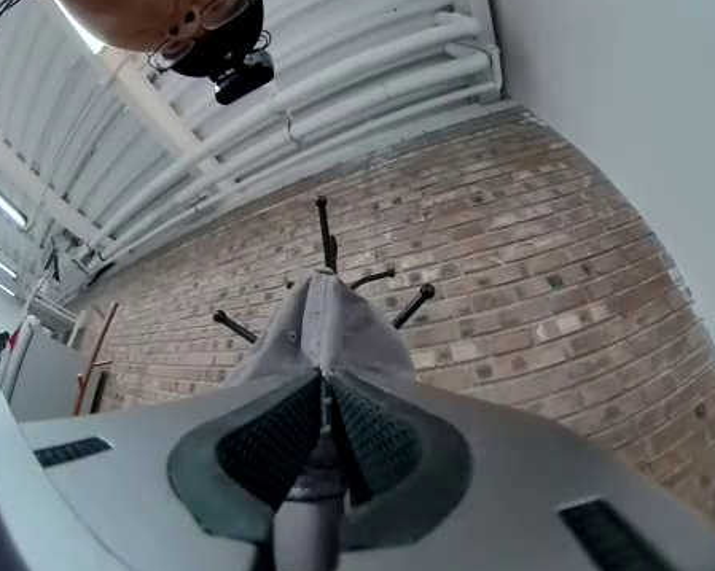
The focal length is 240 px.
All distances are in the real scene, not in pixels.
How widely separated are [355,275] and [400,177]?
515 millimetres

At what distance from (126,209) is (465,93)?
7.499ft

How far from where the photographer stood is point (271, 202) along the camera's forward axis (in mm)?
1265

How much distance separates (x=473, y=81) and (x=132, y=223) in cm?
272.7

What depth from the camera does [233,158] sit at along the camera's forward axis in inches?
42.83

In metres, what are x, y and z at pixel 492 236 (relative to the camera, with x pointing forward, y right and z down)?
(0.711, 0.431, -0.144)

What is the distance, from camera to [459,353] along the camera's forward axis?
0.597 metres

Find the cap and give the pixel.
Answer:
(328,325)

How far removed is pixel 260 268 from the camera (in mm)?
1010

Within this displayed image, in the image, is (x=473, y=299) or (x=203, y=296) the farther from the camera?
(x=203, y=296)

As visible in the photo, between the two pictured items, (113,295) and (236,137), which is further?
(113,295)

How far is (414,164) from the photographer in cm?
100.2

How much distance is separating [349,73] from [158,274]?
175.1cm

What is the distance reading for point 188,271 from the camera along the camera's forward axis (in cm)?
122.8

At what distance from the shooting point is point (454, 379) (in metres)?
0.573

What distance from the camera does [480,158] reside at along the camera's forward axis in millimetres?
888

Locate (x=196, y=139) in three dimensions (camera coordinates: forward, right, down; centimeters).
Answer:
(123.1, -109.9, -99.7)

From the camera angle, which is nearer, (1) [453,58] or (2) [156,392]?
(2) [156,392]
